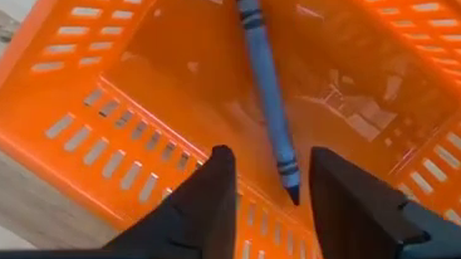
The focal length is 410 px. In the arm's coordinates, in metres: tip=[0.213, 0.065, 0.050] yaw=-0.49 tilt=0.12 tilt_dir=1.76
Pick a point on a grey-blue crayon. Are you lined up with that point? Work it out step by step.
Grey-blue crayon: pixel (263, 83)
Spot straight below the gripper: (277, 104)
Offset right in the picture: about -0.006 m
Offset up in the picture: about 0.008 m
Picture right, in the arm's axes = (cos(yaw), sin(yaw)) = (cos(-0.49), sin(-0.49)) = (0.882, -0.471)
Picture up, in the arm's axes = (-sin(yaw), cos(yaw)) = (0.471, 0.882)
Move = offset right * picture right + offset up * picture up = -0.006 * (0.882, -0.471) + 0.008 * (0.471, 0.882) = (-0.002, 0.010) m
Goal = tip + move = (0.213, 0.065) + (-0.002, 0.010) = (0.211, 0.075) m
Length of the move = sqrt((-0.002)^2 + 0.010^2) = 0.010 m
Lined up (within 0.02 m)? 0.010 < 0.02, so yes
